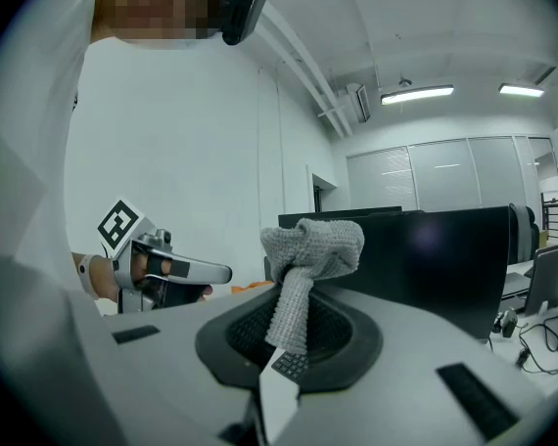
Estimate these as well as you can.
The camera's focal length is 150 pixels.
The estimated depth of point [309, 81] from the camera is 1309 mm.
In this photo, of point [163, 276] and point [244, 109], the more distant one is point [244, 109].
Between point [320, 162] and point [253, 242], the nearer to the camera turns out to be point [253, 242].
The depth of point [384, 198] is 2223 mm.
From the lens, point [185, 193] is about 708 mm away.
